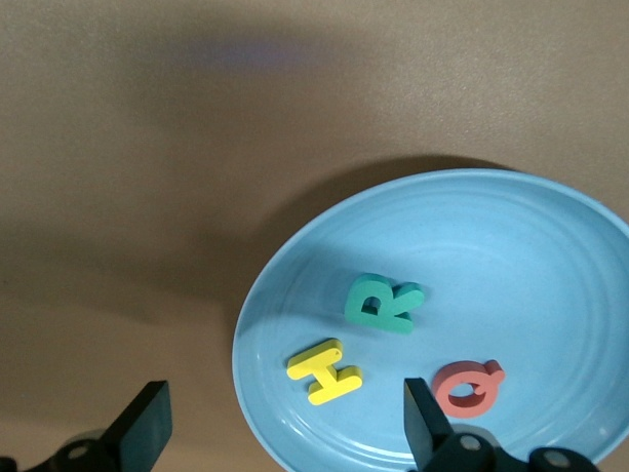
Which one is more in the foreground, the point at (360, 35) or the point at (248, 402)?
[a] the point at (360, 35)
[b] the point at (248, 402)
a
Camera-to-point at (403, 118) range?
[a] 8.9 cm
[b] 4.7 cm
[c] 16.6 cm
c
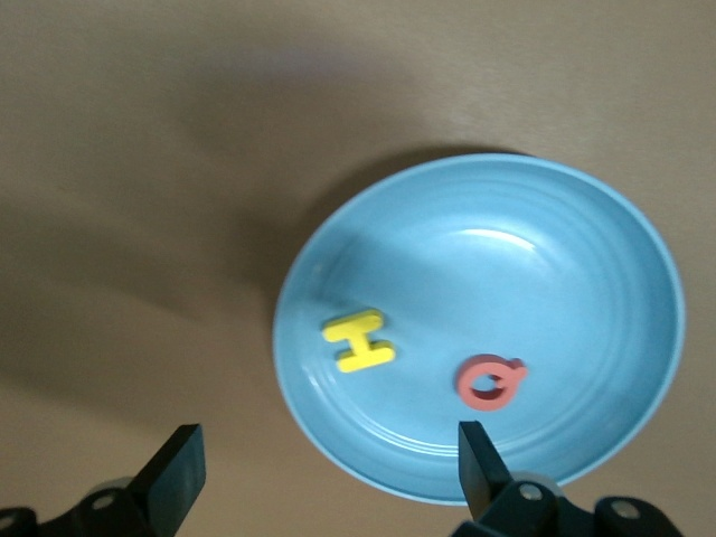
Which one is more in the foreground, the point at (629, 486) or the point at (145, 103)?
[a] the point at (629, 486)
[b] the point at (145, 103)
b
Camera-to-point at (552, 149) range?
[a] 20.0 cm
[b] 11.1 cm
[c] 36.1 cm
a
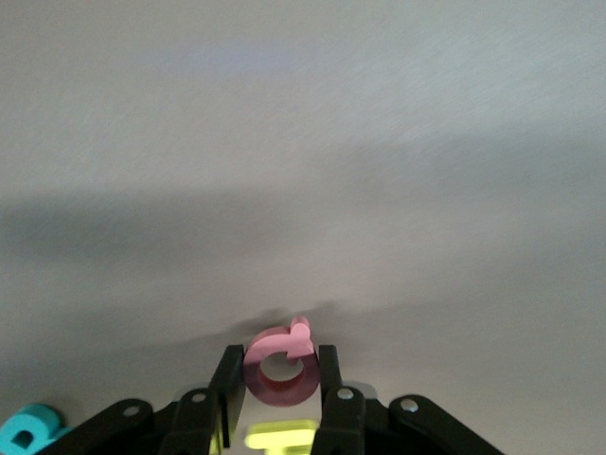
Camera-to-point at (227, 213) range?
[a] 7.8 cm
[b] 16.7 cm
b
